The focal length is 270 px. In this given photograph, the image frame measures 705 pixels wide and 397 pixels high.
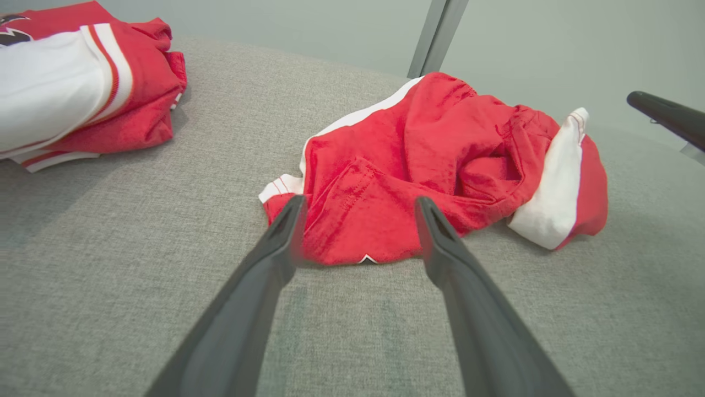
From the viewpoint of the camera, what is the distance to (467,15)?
1.921 feet

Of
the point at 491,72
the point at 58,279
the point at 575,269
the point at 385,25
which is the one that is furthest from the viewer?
the point at 491,72

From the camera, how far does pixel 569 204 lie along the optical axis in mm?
174

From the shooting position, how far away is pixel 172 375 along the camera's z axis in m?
0.050

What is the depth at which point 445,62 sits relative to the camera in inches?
25.83

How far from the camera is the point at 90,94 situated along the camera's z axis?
0.139 m

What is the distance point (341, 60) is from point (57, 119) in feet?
1.959

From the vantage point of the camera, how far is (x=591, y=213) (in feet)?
0.604

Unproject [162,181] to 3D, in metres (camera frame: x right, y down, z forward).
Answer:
(-0.120, -0.005, 0.167)

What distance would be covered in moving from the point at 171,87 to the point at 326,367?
20.1 centimetres

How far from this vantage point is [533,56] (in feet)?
2.113

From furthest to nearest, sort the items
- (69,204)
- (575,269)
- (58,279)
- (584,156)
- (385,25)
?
(385,25), (584,156), (575,269), (69,204), (58,279)

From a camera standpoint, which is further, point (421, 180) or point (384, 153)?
point (384, 153)

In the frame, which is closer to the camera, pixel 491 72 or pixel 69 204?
pixel 69 204

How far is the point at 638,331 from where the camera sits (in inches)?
6.46

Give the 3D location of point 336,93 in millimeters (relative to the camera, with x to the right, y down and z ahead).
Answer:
(-17, -104, 289)

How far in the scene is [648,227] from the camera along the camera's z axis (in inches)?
9.32

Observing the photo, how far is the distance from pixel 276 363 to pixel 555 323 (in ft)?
0.527

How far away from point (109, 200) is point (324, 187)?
12.5 centimetres

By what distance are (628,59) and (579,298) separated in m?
0.829

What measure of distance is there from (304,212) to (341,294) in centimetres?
6.7

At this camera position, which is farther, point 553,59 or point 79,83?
point 553,59

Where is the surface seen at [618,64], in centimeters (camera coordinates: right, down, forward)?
(68.1, -32.0, 65.3)
